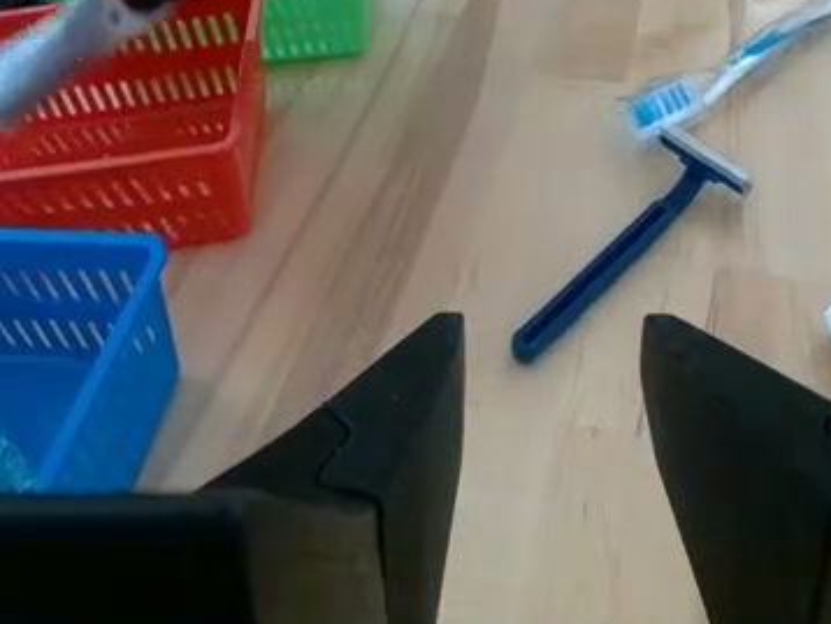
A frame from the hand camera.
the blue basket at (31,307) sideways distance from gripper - left by 0.16 m
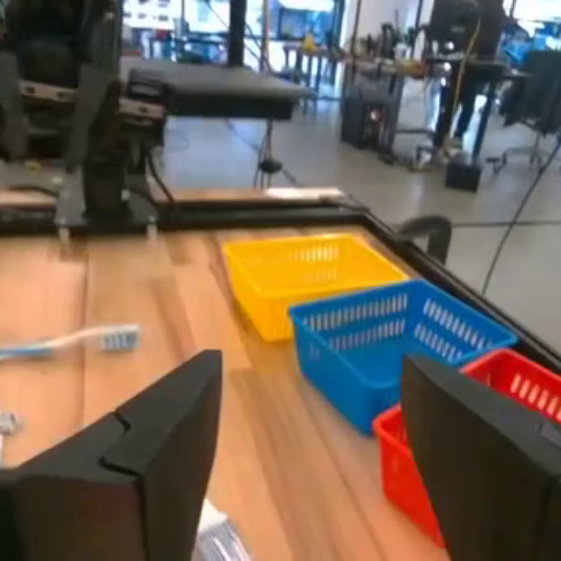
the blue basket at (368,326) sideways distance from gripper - right by 0.08 m
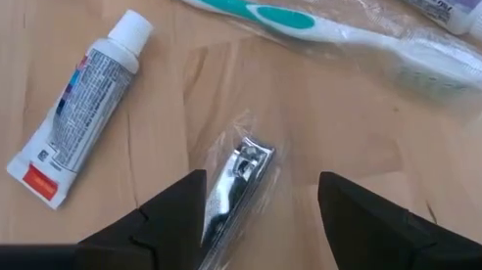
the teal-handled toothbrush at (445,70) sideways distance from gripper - right by 0.07 m
